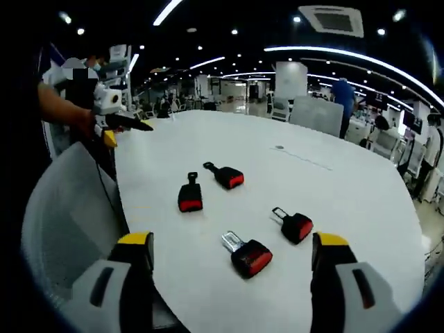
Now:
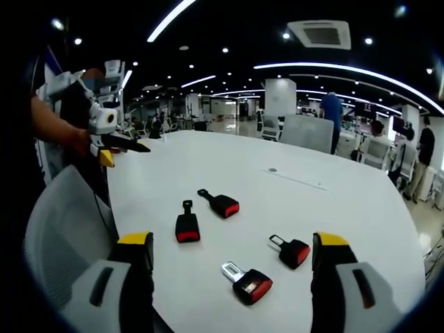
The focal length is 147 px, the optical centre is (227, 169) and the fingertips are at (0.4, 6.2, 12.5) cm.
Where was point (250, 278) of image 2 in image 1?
[250, 249]
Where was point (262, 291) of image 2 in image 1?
[261, 263]
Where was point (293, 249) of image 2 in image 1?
[296, 223]
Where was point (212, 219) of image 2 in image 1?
[216, 190]
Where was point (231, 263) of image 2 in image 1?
[231, 233]
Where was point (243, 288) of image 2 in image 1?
[242, 260]
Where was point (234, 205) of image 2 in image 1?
[238, 176]
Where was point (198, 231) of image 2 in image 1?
[201, 200]
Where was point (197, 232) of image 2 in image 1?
[200, 200]
